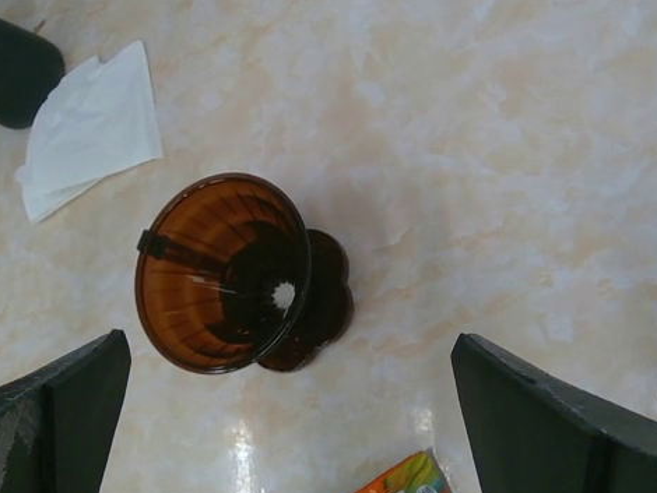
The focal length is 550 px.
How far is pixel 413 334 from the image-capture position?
1.037 feet

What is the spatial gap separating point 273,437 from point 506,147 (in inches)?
8.77

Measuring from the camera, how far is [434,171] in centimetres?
33.7

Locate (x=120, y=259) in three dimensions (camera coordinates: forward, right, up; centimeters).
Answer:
(41.5, -16.0, -1.0)

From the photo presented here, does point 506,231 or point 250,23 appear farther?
point 250,23

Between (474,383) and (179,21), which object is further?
(179,21)

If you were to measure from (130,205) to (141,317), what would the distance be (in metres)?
0.162

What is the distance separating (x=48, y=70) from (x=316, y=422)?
38.8 cm

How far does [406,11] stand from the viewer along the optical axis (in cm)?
37.3

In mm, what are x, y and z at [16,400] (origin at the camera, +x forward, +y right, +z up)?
(90, -54, -26)

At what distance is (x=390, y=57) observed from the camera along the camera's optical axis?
0.368m

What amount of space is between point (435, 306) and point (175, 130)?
0.807 ft

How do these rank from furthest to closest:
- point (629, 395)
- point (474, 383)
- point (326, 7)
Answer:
point (326, 7), point (629, 395), point (474, 383)

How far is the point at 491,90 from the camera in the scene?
1.102 feet

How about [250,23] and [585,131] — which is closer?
[585,131]

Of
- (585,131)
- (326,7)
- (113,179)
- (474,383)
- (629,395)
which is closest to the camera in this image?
(474,383)

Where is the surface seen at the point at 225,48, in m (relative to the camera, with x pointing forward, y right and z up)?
(0.427, -0.080, 0.153)

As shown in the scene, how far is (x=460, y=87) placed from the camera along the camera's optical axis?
344mm

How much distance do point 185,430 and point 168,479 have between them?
3.4 centimetres

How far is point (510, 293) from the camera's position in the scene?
11.89 inches

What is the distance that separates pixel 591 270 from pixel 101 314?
33.6 cm

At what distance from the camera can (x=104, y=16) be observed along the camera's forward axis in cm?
49.5

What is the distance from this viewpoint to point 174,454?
35.6cm
